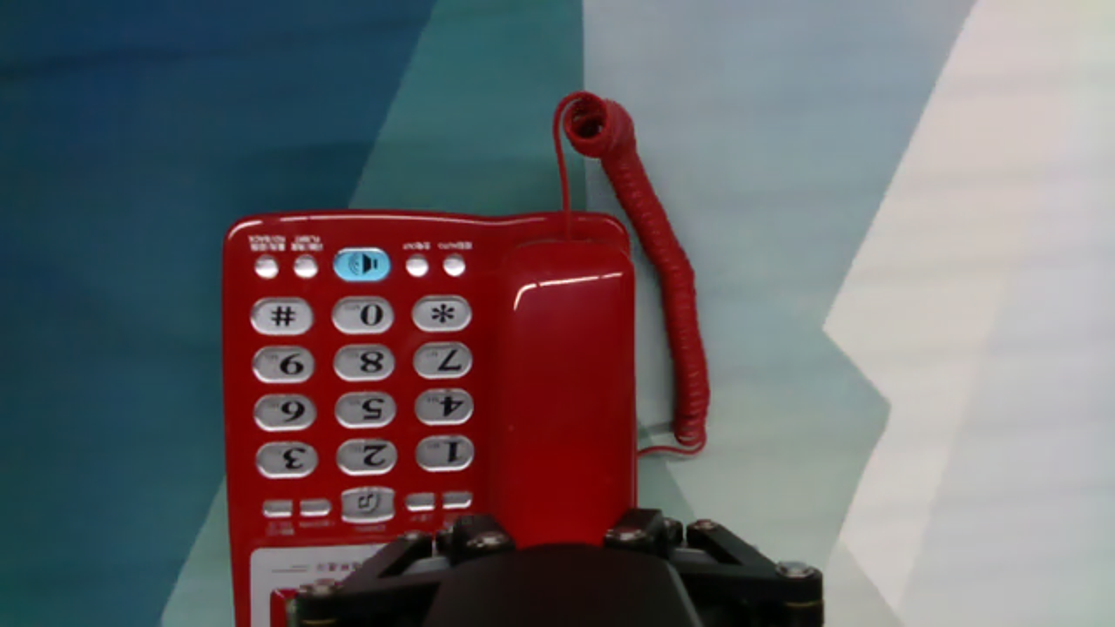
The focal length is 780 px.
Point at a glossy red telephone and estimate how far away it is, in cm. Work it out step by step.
Location: (431, 328)
Edges: (224, 411), (693, 290)
Size in pixels = √((693 − 224)² + (411 − 290)²) = 484 px
Physical size ≈ 19.7 cm
Depth = focal length × physical size / size in pixels = 780 × 19.7 / 484 = 31.7 cm
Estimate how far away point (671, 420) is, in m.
0.366
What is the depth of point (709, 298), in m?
0.353
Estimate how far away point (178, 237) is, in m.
0.323
